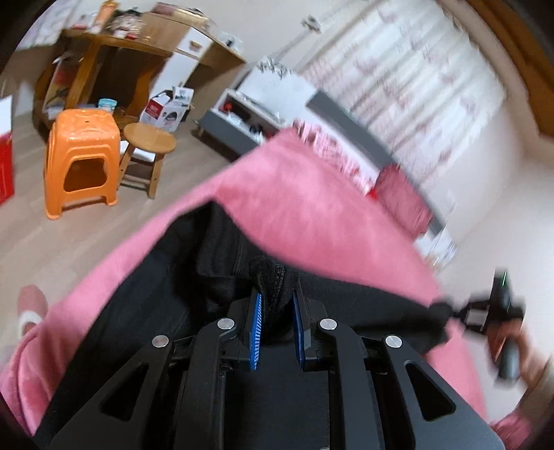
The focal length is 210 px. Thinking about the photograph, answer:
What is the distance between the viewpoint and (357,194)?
1033mm

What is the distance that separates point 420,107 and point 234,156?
1.669 m

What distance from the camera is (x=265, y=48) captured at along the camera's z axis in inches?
51.87

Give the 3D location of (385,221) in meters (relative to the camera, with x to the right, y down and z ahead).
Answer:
(0.640, -0.056, 1.152)

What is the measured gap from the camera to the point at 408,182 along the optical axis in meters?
1.548

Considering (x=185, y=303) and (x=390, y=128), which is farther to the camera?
(x=390, y=128)

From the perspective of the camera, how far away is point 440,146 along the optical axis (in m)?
1.432

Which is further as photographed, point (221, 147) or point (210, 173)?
point (221, 147)

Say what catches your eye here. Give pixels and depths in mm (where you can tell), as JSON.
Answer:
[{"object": "pink bed", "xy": [311, 221], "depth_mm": 382}, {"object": "cluttered wooden desk", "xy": [114, 45]}, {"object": "red pillow", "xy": [403, 193], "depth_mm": 1564}, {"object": "orange plastic stool", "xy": [81, 159]}, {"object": "round wooden stool", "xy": [149, 143], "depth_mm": 628}]

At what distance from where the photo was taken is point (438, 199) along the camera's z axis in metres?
1.684

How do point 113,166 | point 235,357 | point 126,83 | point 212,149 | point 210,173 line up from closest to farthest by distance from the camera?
point 235,357
point 113,166
point 126,83
point 210,173
point 212,149

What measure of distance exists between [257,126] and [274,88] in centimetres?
35.5

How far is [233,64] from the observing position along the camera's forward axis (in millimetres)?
1402

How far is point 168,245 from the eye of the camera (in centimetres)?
14.9

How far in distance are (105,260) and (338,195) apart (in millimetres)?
677

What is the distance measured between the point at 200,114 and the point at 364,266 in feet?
6.095

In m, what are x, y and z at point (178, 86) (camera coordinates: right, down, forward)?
(-0.595, -0.866, 0.952)

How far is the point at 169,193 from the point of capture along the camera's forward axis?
0.861 meters
